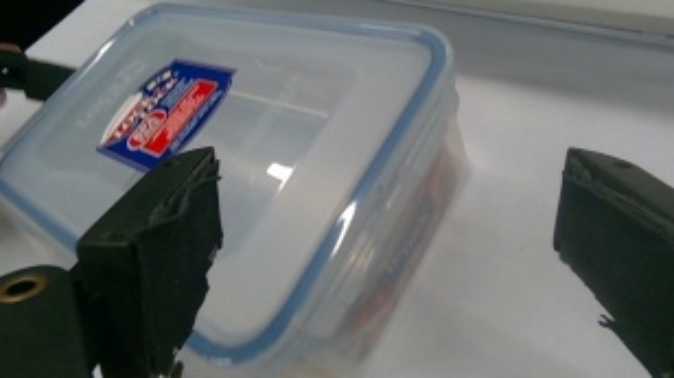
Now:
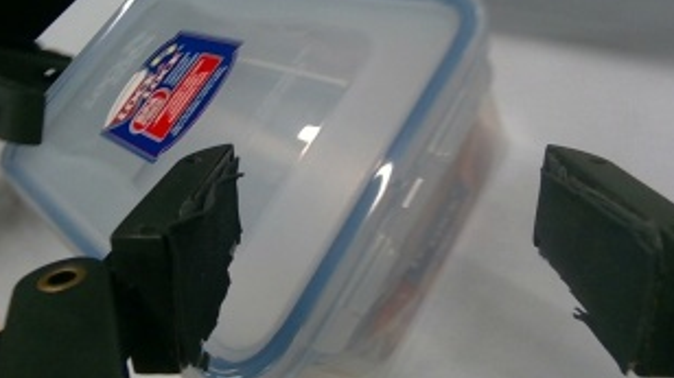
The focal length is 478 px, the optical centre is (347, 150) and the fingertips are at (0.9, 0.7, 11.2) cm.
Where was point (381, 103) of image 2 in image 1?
[362, 127]
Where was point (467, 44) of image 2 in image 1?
[437, 76]
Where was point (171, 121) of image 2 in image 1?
[169, 138]
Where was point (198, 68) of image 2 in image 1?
[194, 92]
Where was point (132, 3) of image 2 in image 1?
[123, 34]
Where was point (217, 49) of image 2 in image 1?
[212, 76]
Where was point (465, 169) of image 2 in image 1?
[434, 186]
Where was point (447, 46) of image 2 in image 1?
[420, 78]
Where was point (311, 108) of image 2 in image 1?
[295, 139]
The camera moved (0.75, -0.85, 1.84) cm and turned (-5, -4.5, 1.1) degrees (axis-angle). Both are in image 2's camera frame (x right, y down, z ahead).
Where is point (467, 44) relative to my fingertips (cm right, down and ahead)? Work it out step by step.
Match in image 1: (437, 76)
Lens distortion: small
With the camera's turn undone = (437, 76) rotated by (5, 4.5, -1.1) degrees = (477, 29)
Shift in y = 29 - 44 = -15 px
Pixels from centre = 29 - 150 = -121 px
Depth = (focal length * move down - pixels from centre * move ahead) / shift = (478 * (-0.85) - (-121) * 1.84) / (-15) = (-406.3 - (-222.64)) / (-15) = -183.66 / (-15) = 12.2 cm
Right of the camera = (x - centre x) * depth / focal length = (467 - 347) * 12.2 / 478 = 3.1 cm
Down from the camera = (y - centre y) * depth / focal length = (44 - 150) * 12.2 / 478 = -2.7 cm
Offset = (right, down, depth) - fingertips = (3.1, -2.7, 12.2) - (0.9, 0.7, 11.2) = (2.2, -3.4, 1.0) cm
Is that point where the fingertips would close? no
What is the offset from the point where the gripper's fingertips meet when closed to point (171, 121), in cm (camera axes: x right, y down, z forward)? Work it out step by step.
Match in image 1: (169, 138)
Lens distortion: small
With the camera's turn undone = (169, 138) rotated by (5, 4.5, -1.1) degrees = (209, 100)
Shift in x = 209 - 171 = 38 px
Pixels from centre = 209 - 347 = -138 px
Depth = (focal length * move right - pixels from centre * move ahead) / shift = (478 * 0.75 - (-138) * 1.84) / 38 = (358.5 - (-253.92)) / 38 = 612.42 / 38 = 16.1 cm
Right of the camera = (x - centre x) * depth / focal length = (171 - 347) * 16.1 / 478 = -5.9 cm
Down from the camera = (y - centre y) * depth / focal length = (121 - 150) * 16.1 / 478 = -1.0 cm
Offset = (right, down, depth) - fingertips = (-5.9, -1.0, 16.1) - (0.9, 0.7, 11.2) = (-6.8, -1.7, 4.9) cm
Is that point where the fingertips would close? no
